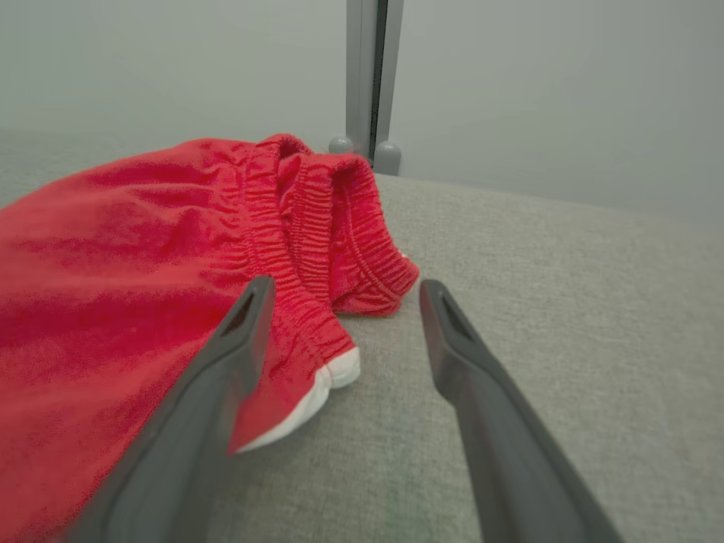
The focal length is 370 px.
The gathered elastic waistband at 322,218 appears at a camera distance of 6 inches.
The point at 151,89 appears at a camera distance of 22 inches.
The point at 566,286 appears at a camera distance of 8 inches.
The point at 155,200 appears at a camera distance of 6 inches.
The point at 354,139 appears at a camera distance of 22 inches.
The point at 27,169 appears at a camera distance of 10 inches.
